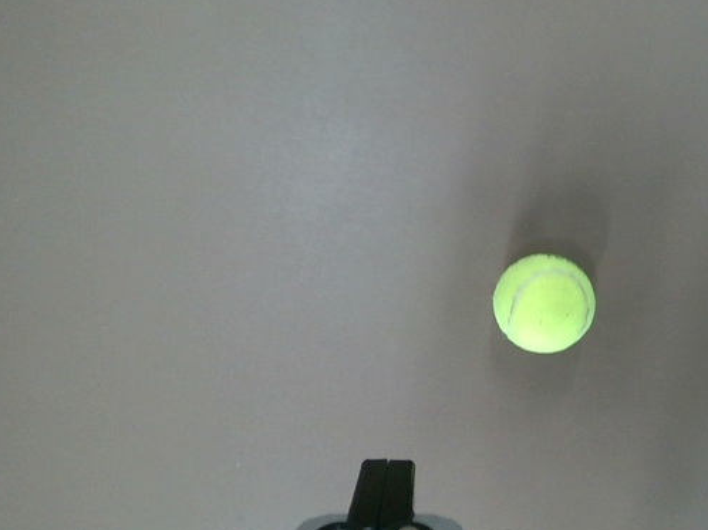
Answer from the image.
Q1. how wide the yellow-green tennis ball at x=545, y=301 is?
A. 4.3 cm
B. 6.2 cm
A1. B

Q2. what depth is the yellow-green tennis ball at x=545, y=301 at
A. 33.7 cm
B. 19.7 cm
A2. A

